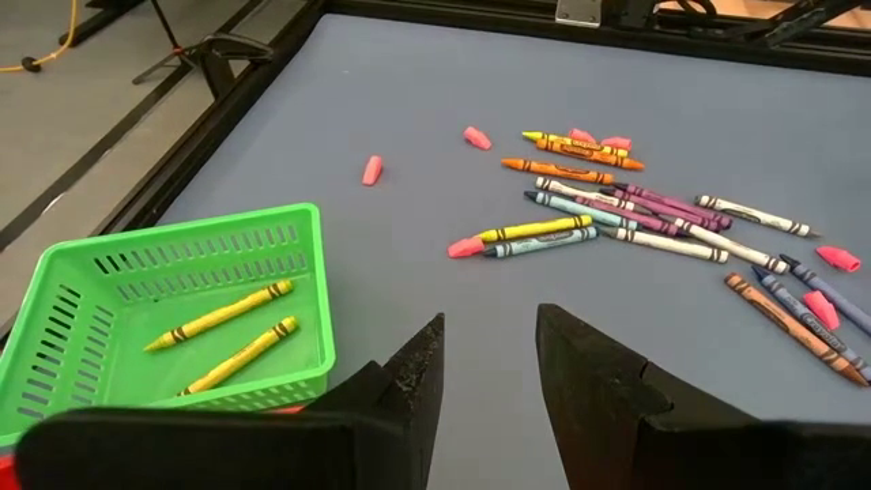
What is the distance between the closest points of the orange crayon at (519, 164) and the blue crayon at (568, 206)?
2.7 centimetres
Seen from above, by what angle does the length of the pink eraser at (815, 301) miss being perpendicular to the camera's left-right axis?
23 degrees
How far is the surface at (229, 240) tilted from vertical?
10 degrees
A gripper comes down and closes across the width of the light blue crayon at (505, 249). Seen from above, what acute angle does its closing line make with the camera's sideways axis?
76 degrees
